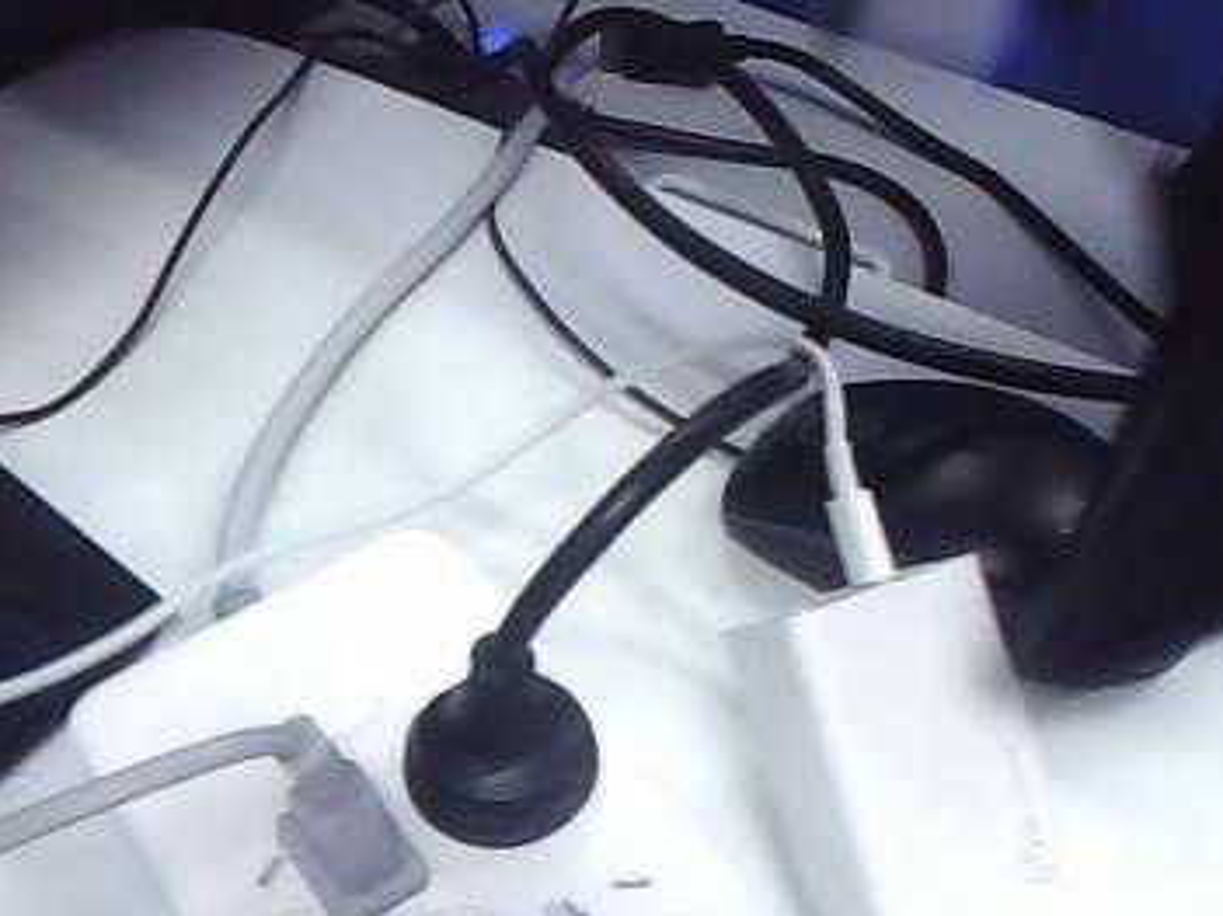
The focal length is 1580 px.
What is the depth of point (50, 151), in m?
0.50
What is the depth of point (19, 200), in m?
0.49
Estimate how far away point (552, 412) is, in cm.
42.3
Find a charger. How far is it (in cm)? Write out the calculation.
Pixel: (886, 712)
Opposite edges: (782, 838), (1035, 759)
Span in the image = √((1035 − 782)² + (838 − 759)²) = 265 px
Real span ≈ 5.1 cm
Distance = focal length × real span ÷ span in the image = 1580 × 5.1 ÷ 265 = 30.4 cm
